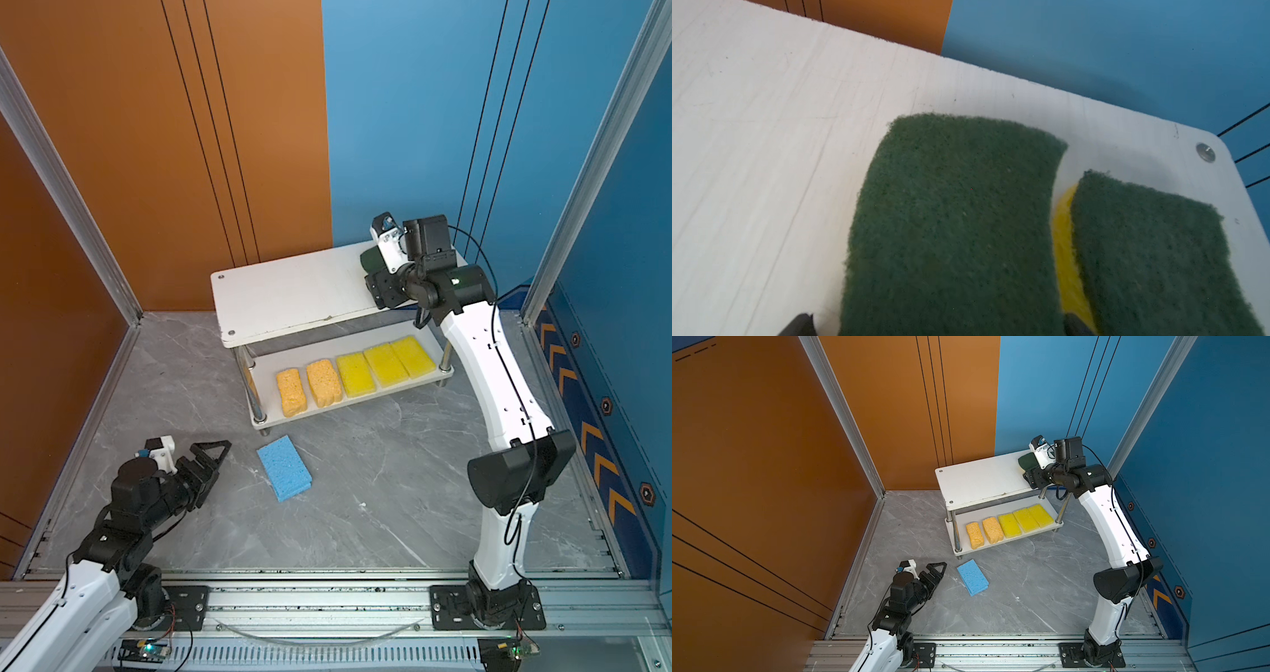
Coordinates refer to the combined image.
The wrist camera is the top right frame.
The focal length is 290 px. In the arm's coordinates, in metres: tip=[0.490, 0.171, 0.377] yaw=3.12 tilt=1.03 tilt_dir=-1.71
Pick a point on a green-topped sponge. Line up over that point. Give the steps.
Green-topped sponge: pixel (952, 247)
Spot straight below the gripper: (936, 329)
Offset right in the image: about 0.004 m
Offset up in the image: about 0.023 m
Image right, in the arm's axes = (cos(yaw), sin(yaw)) = (cos(3.12), sin(3.12)) = (-1.000, 0.022)
Image up, in the arm's axes = (-sin(yaw), cos(yaw)) = (-0.022, -1.000)
Move = offset right * image right + offset up * image up = 0.004 * (-1.000, 0.022) + 0.023 * (-0.022, -1.000) = (-0.005, -0.023) m
New position = tip + move = (0.490, 0.171) + (-0.005, -0.023) = (0.485, 0.148) m
Distance to move = sqrt((-0.005)^2 + (-0.023)^2) = 0.024 m
Lined up before moving (within 0.02 m)? 0.024 >= 0.02, so no
